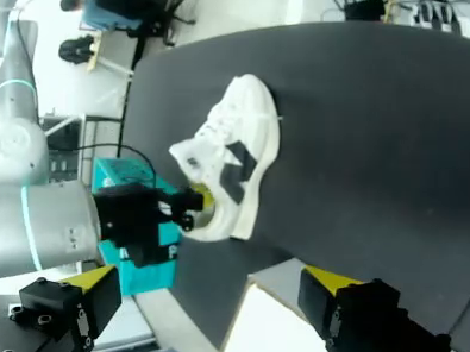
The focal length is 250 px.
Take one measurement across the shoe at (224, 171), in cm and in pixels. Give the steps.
Actual size ≈ 24.3 cm
Endpoints: (224, 94), (224, 239)
Size in the image = 239 − 94 = 145 px
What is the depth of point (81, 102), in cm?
278.3
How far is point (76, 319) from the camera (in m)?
0.064
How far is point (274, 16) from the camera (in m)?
1.272
